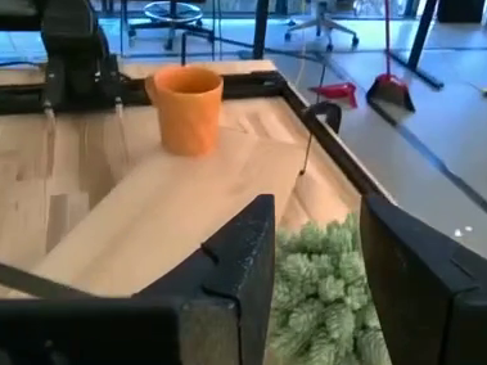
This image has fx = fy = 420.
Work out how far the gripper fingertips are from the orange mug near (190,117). 43.3 cm
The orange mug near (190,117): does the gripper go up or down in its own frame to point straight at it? down
